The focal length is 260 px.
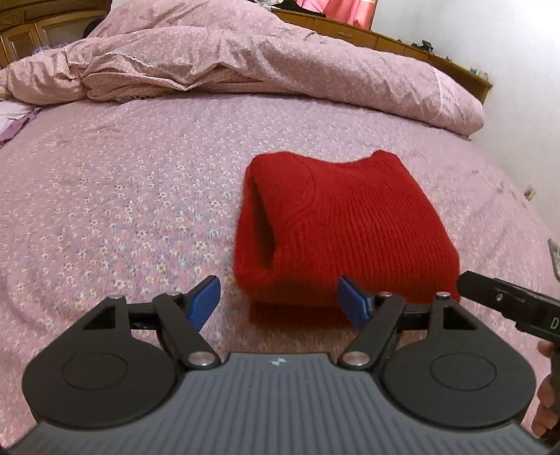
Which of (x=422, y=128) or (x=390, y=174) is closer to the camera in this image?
(x=390, y=174)

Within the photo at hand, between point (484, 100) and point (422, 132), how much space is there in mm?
1695

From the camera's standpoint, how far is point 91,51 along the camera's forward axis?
50.1 cm

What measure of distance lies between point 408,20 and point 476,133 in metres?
1.501

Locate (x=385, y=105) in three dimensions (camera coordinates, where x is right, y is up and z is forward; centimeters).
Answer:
(31.9, 34.7, 69.7)

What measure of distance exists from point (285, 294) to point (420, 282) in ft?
0.347

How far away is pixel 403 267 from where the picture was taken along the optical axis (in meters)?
0.175

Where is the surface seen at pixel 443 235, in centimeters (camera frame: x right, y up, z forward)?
(14.4, -1.4, 19.9)

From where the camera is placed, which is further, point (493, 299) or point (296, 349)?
point (296, 349)

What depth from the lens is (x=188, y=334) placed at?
0.069 meters

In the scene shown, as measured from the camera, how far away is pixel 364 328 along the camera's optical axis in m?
0.074

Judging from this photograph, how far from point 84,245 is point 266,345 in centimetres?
22.3

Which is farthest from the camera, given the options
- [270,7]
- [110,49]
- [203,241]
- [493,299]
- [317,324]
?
[270,7]

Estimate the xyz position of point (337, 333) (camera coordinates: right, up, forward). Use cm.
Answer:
(5.3, -10.5, 22.1)

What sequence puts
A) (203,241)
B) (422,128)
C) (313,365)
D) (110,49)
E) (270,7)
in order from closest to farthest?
(313,365) < (203,241) < (110,49) < (422,128) < (270,7)

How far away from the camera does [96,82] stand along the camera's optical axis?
0.494m

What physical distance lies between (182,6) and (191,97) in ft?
2.107

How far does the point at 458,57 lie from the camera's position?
169.1cm

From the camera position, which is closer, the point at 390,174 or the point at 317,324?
the point at 317,324

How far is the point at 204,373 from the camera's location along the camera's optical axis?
0.175ft

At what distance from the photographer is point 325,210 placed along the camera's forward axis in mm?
196

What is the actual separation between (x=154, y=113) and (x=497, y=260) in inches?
28.87

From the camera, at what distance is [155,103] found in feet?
1.777
